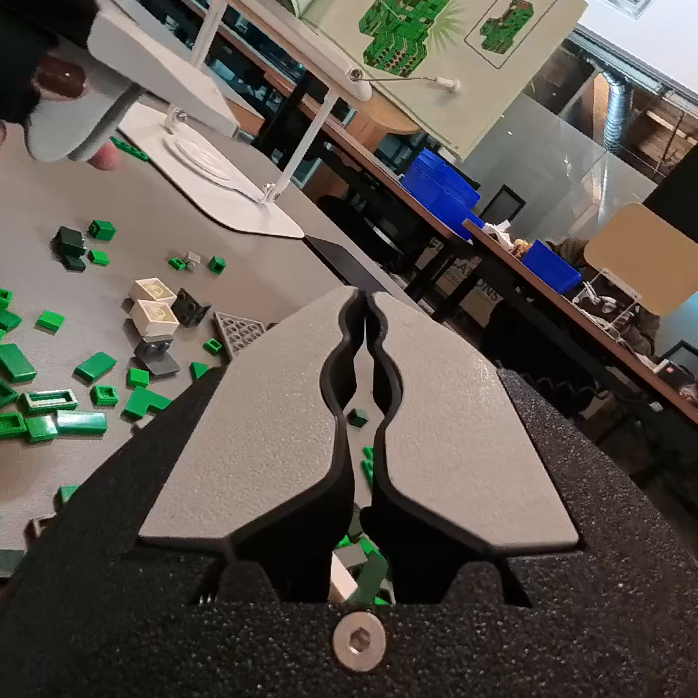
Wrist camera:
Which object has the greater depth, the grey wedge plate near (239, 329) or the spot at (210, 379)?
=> The grey wedge plate near (239, 329)
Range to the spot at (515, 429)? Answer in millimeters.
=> 80 millimeters
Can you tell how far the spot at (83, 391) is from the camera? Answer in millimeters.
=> 180 millimeters
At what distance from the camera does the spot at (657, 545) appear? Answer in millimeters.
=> 63 millimeters
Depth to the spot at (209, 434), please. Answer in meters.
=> 0.081 meters
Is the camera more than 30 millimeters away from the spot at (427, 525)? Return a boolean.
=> True
